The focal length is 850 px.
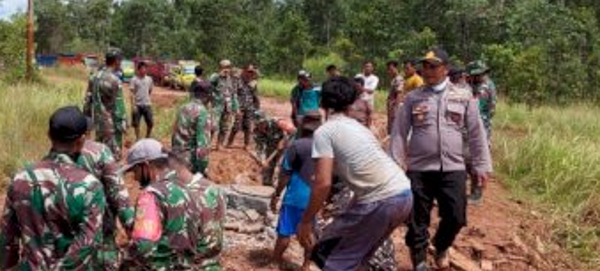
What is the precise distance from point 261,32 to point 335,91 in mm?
39759

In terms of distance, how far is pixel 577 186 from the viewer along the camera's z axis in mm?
10734

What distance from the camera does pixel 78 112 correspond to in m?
3.90

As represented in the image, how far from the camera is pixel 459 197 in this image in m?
6.50

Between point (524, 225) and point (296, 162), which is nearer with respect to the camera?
point (296, 162)

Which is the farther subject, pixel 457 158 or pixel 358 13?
pixel 358 13

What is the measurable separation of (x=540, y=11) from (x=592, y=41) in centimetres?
193

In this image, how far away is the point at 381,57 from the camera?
118ft

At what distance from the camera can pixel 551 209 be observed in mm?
10095

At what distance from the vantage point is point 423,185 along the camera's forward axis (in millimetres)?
6566

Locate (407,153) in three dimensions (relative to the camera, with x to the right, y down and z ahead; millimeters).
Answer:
(791, 137, 6593)

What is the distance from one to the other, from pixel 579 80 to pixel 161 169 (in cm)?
2350

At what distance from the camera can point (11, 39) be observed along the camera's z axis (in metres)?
25.8

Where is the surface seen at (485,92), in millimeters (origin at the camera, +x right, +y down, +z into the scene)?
(2205, -501, 10832)

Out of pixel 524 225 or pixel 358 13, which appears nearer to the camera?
pixel 524 225

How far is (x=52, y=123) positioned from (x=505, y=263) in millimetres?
5129

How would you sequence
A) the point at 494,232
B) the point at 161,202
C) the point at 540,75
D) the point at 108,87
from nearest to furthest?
the point at 161,202
the point at 494,232
the point at 108,87
the point at 540,75

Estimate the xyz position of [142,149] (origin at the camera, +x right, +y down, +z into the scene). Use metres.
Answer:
(-0.78, 0.07, 4.18)

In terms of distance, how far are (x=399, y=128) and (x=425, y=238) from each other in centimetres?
86

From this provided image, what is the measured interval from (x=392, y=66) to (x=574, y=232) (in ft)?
14.7

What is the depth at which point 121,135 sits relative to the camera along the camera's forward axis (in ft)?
34.5

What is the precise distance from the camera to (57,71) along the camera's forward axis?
38.3 m

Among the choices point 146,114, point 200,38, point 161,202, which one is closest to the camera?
point 161,202
